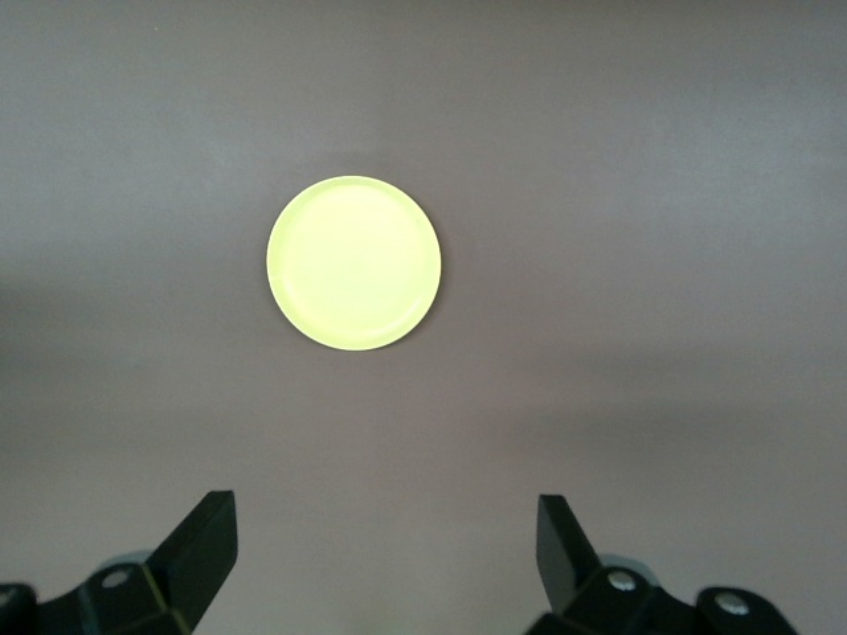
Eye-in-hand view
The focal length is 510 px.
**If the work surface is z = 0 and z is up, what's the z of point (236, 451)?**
approx. 0.000 meters

